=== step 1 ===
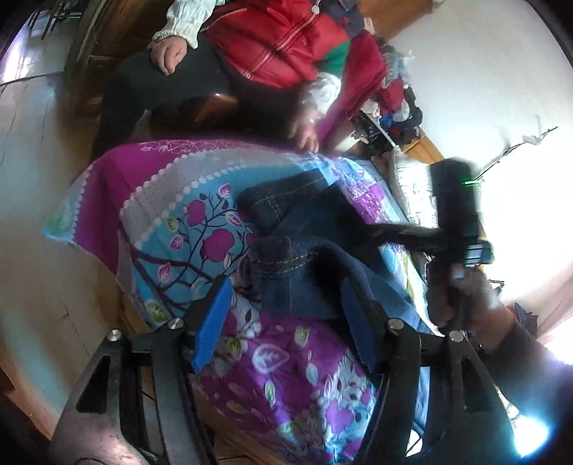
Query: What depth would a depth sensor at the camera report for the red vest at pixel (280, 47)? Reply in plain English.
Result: The depth is 42.0 centimeters.
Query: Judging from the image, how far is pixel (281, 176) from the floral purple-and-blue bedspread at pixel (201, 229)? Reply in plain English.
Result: I'd say 13.2 centimeters.
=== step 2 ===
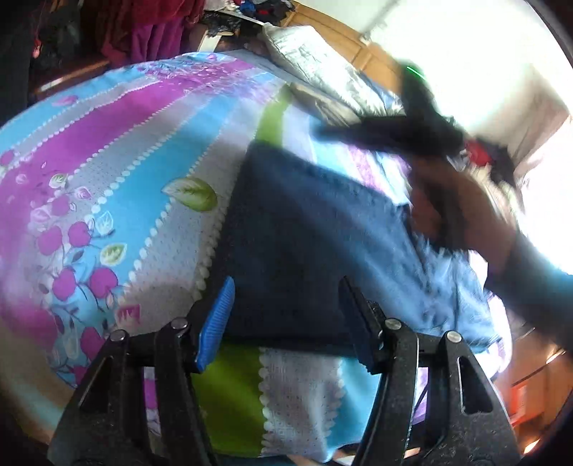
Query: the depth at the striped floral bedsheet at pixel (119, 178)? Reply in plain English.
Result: The depth is 13.5 centimeters.
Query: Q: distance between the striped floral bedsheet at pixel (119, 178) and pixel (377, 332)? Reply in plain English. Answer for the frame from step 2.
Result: About 19.4 centimeters.
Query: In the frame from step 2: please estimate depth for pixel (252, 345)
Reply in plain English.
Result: Somewhere near 12.1 centimeters.
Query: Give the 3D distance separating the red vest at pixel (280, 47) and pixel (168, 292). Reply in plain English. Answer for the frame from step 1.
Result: roughly 58.2 centimeters
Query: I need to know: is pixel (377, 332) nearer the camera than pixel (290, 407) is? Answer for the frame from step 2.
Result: Yes
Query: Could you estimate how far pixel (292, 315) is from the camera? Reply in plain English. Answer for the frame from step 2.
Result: I'd estimate 14.0 centimeters.
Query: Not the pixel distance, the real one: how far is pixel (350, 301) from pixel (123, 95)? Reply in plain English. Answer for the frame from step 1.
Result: Around 64.6 centimeters.
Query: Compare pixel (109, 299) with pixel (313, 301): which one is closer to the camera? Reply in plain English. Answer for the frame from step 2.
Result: It's pixel (109, 299).
